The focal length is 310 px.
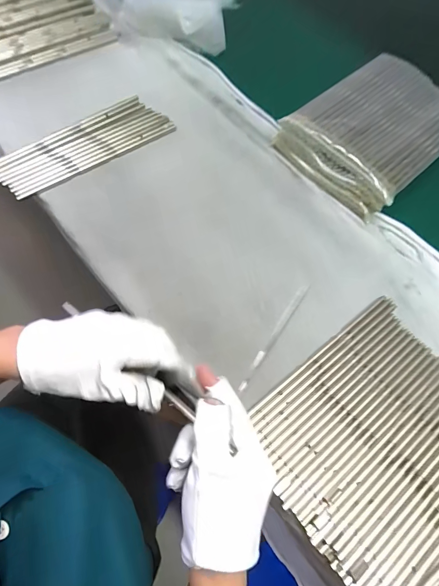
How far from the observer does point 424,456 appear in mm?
344

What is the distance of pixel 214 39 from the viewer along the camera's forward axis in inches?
22.35

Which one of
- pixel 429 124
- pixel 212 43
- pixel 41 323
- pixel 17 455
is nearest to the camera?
pixel 17 455

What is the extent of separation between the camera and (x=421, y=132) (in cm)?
50.0

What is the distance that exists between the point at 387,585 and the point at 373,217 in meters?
0.42

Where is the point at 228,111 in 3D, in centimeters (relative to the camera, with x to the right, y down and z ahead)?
(0.7, -27.5, 51.5)

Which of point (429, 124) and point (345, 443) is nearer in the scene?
point (345, 443)

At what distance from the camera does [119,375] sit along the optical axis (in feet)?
0.77

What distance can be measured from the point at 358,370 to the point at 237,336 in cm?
14.7

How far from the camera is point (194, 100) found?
1.748 ft

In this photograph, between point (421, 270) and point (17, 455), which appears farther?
point (421, 270)

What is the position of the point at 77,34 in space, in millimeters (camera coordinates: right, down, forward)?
(-245, -428, 537)

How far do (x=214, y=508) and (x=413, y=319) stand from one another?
1.177ft

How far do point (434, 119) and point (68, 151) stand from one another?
1.723ft

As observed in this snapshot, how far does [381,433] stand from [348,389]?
0.05 metres

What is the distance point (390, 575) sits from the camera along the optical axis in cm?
29.4

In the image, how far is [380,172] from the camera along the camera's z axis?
448 millimetres

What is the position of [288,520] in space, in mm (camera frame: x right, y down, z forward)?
(68, 236, 310)

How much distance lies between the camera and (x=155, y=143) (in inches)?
19.22

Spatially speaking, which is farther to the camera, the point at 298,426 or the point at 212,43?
the point at 212,43

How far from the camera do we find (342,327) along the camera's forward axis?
0.40 metres

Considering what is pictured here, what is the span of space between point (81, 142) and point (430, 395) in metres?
0.56

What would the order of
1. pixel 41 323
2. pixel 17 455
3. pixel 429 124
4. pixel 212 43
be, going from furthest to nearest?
pixel 212 43
pixel 429 124
pixel 41 323
pixel 17 455
